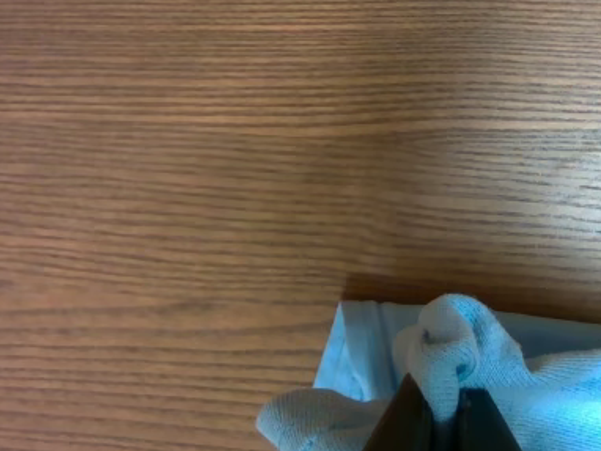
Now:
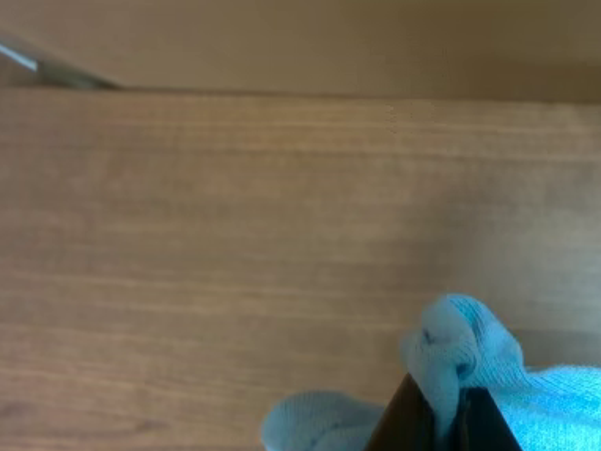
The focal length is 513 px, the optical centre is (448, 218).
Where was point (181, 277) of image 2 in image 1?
out of view
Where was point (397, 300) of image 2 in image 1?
[322, 90]
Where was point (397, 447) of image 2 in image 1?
on the gripper
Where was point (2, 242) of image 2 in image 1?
out of view
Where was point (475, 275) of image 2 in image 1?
[446, 45]
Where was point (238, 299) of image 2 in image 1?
[76, 97]
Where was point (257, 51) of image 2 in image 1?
out of view
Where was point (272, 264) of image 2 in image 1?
[120, 39]
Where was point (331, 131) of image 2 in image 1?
out of view
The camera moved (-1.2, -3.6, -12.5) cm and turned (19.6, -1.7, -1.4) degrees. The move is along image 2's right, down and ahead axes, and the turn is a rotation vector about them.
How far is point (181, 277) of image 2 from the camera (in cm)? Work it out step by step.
In image 1: out of view, so can't triangulate
Estimated depth ≈ 37.9 cm
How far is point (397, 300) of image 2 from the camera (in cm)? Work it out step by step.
In image 1: (322, 90)
Lens distortion: small
With the camera's turn undone = (322, 90) rotated by (-19.6, 1.7, 1.4) degrees = (342, 266)
Parallax in x = 342 − 397 = -55 px
Pixels from centre = 342 − 448 = -106 px
Depth = (focal length × move right − pixels from centre × move ahead) / parallax = (513 × (-1.2) − (-106) × (-12.5)) / (-55) = (-615.6 − 1325) / (-55) = -1940.6 / (-55) = 35.3 cm
